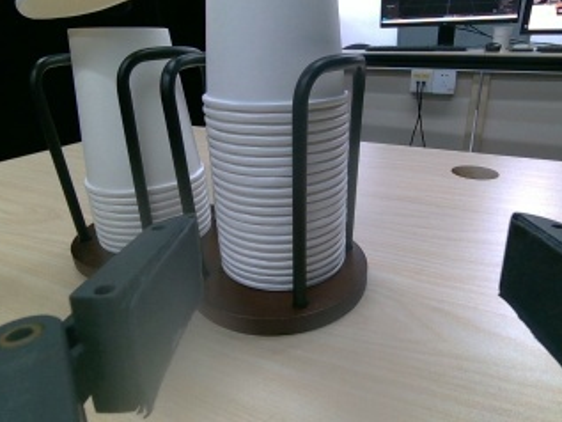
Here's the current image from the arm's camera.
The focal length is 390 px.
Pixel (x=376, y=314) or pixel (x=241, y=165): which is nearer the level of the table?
Pixel (x=376, y=314).
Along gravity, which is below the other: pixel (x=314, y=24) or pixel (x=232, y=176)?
Pixel (x=232, y=176).
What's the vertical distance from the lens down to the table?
Approx. 5.3 in.
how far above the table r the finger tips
Approx. 3.3 in.
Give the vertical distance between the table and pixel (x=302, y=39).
Approx. 5.3 in.
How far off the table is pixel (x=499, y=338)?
Approx. 0.0 in.
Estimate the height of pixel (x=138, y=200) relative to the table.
Approx. 2.1 in.
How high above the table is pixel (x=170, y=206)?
Approx. 1.6 in.
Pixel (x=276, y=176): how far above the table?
Approx. 3.0 in.
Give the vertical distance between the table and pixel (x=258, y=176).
Approx. 3.0 in.
